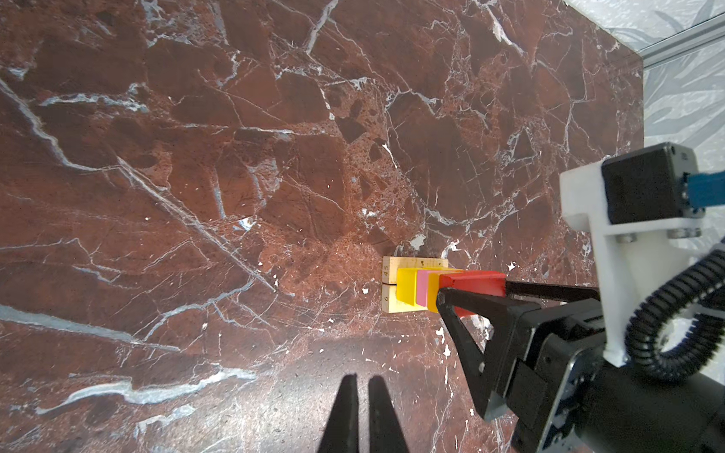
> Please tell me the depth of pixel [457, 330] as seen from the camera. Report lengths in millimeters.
197 mm
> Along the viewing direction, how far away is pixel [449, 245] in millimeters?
335 mm
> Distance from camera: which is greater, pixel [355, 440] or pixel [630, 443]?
Pixel [630, 443]
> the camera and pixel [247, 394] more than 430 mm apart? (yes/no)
No
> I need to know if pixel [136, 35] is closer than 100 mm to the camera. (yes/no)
No
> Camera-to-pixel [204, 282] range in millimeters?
225 mm
